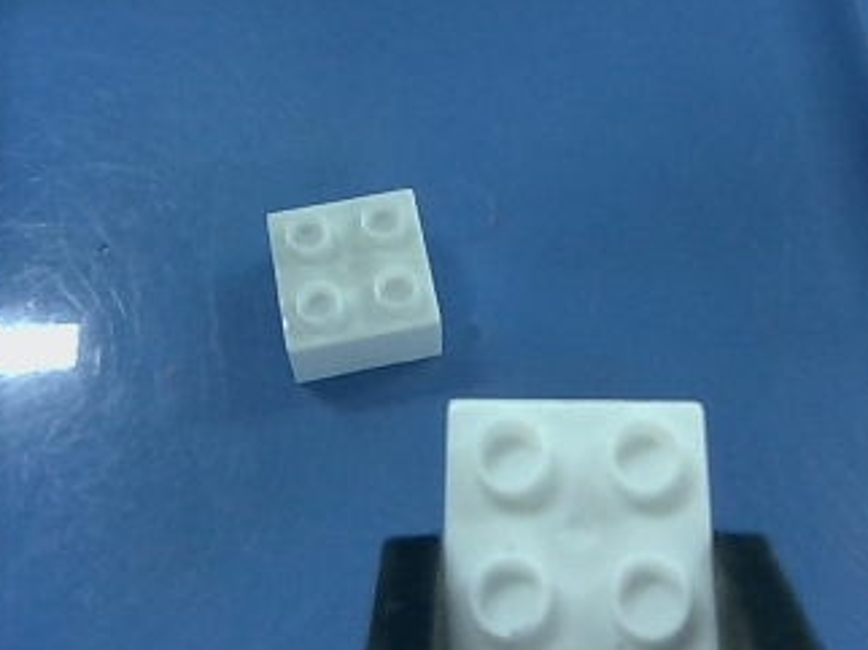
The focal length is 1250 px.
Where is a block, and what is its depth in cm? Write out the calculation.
Pixel: (575, 532)
Opposite edges: (443, 539), (710, 539)
Apparent size = 710 - 443 = 267 px
Real size: about 3.1 cm
Distance from the camera = focal length * real size / apparent size = 1250 * 3.1 / 267 = 14.5 cm
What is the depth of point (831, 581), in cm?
25.1
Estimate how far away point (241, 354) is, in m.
0.271
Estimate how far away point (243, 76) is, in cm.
30.6
